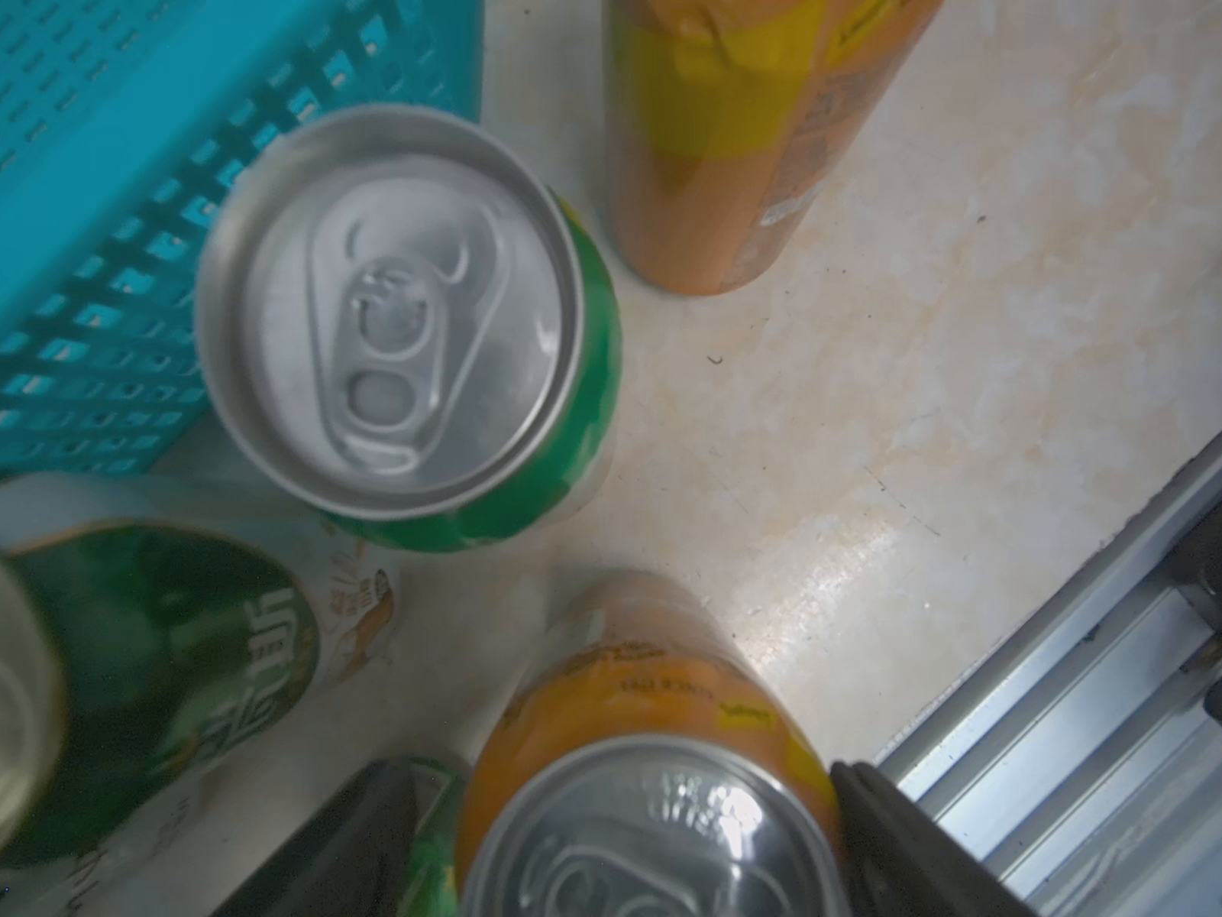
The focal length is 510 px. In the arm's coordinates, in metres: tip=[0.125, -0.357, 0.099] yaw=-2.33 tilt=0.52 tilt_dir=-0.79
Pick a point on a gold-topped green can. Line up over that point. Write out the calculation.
Gold-topped green can: at (152, 635)
Spot straight below the gripper: (599, 651)
Offset right in the image ≈ -0.074 m
Offset up in the image ≈ 0.028 m
Image right, in the arm's axes = (cos(yaw), sin(yaw)) = (cos(-2.33), sin(-2.33)) = (-0.688, -0.725)
Image up, in the arm's axes = (-sin(yaw), cos(yaw)) = (0.725, -0.688)
Move = offset right * image right + offset up * image up = -0.074 * (-0.688, -0.725) + 0.028 * (0.725, -0.688) = (0.071, 0.034) m
Goal = tip + move = (0.125, -0.357) + (0.071, 0.034) = (0.196, -0.323) m
Length of the move = sqrt(0.071^2 + 0.034^2) = 0.079 m
Lined up before the move (within 0.02 m)? 0.079 >= 0.02, so no
